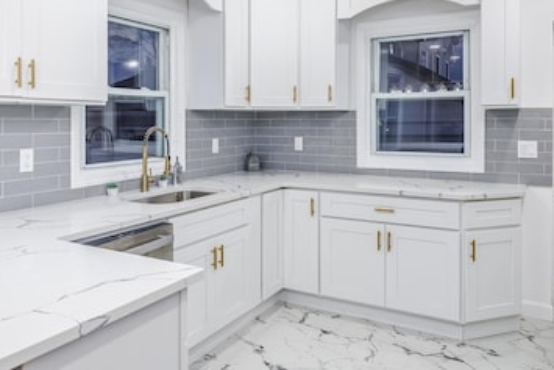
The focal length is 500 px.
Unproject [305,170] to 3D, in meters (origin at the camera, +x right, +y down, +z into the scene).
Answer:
(0.24, -0.13, 4.22)

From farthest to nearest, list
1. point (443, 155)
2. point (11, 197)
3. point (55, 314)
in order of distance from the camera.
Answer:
point (443, 155), point (11, 197), point (55, 314)

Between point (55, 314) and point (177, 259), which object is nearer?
point (55, 314)

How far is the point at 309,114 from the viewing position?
415 centimetres

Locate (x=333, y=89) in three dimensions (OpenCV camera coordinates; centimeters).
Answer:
(42, -72, 374)

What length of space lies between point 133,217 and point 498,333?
7.79ft

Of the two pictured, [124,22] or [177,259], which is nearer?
[177,259]

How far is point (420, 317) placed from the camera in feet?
10.8

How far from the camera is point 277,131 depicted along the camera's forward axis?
4295mm

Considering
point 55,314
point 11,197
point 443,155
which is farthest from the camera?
point 443,155

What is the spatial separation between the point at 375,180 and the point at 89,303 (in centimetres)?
272

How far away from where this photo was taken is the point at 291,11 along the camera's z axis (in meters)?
3.76

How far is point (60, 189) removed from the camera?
2692 mm

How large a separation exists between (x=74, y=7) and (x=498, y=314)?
9.76 feet

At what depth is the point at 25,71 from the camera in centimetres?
213

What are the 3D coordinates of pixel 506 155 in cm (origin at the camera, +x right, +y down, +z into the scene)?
(158, -21, 348)

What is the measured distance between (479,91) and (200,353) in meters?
2.53

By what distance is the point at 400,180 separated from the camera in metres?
3.71

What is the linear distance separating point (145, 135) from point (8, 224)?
111cm

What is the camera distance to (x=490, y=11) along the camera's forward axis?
10.4 feet

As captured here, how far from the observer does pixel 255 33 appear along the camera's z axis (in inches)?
145

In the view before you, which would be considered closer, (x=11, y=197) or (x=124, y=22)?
(x=11, y=197)

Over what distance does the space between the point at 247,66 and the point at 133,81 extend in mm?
851
